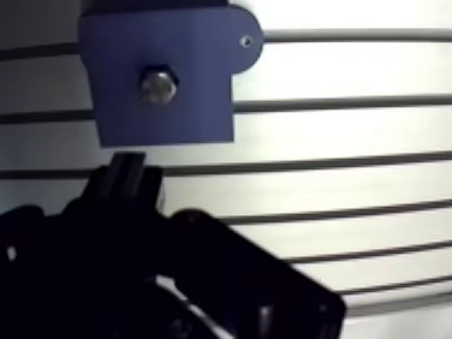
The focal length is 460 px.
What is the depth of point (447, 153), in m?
0.342
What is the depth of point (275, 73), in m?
0.305
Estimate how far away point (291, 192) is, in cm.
35.1
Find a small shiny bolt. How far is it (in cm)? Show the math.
Position in the image: (158, 83)
Edges: (141, 86), (176, 86)
Size in pixels = 176 − 141 = 35 px
Real size ≈ 1.7 cm
Depth = focal length × real size ÷ size in pixels = 460 × 1.7 ÷ 35 = 22.3 cm
